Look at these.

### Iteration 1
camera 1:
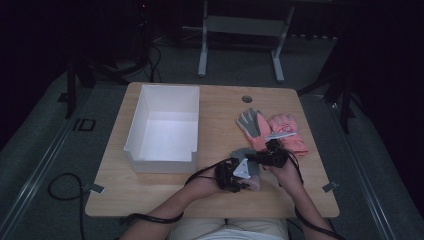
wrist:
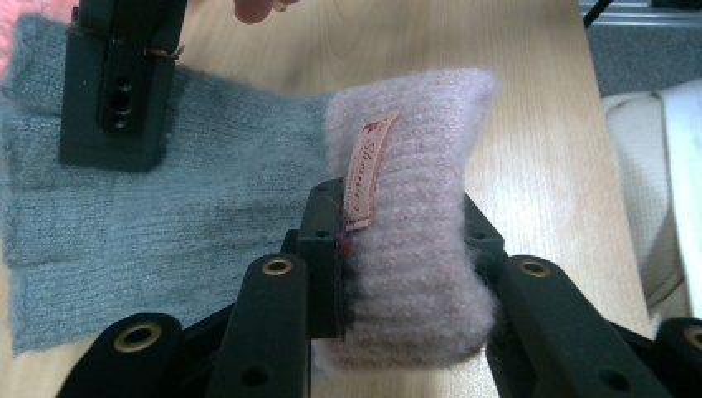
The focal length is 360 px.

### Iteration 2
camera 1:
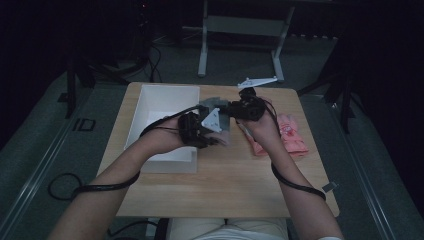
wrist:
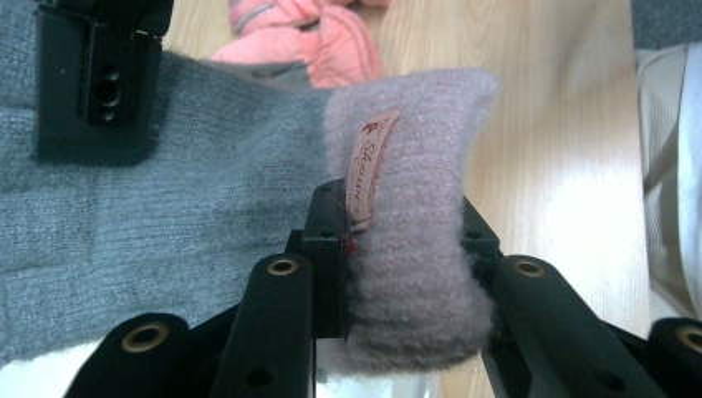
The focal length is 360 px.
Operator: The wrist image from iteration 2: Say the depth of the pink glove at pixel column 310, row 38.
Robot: Roughly 350 mm.
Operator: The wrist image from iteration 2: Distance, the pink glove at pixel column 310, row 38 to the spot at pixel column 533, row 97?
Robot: Best guess: 214 mm.

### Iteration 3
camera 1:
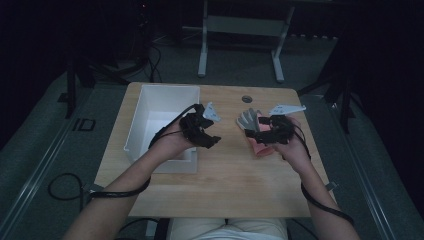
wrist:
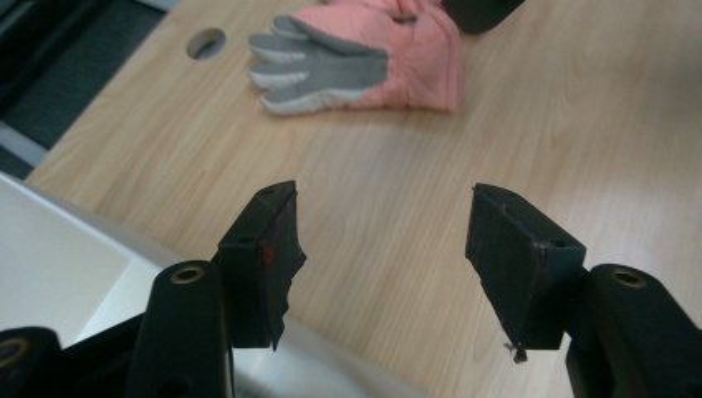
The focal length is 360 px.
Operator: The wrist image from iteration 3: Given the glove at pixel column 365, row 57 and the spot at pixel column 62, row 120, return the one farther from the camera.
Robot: Probably the spot at pixel column 62, row 120.
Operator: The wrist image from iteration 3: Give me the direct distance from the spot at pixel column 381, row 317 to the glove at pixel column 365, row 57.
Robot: 223 mm
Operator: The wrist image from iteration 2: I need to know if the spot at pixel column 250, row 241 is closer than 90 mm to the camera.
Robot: No
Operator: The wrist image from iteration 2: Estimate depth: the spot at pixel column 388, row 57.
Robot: I'd say 367 mm.
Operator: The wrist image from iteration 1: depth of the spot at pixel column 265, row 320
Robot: Approximately 58 mm.
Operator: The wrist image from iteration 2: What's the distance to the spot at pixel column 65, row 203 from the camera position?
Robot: It's roughly 133 mm from the lens.
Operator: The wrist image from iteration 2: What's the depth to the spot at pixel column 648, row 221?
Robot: Maybe 311 mm.
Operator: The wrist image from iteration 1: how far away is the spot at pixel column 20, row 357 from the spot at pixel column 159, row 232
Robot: 79 mm
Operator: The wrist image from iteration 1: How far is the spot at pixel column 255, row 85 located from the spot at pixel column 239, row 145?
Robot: The distance is about 44 mm.
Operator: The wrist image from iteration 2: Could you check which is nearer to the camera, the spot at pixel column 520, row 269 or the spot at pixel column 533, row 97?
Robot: The spot at pixel column 520, row 269 is nearer the lens.
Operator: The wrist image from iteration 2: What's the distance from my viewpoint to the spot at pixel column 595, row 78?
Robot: It's about 300 mm away.
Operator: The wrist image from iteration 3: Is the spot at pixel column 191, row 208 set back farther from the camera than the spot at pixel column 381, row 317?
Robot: Yes
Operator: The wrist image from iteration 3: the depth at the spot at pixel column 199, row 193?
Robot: The spot at pixel column 199, row 193 sits about 338 mm away.
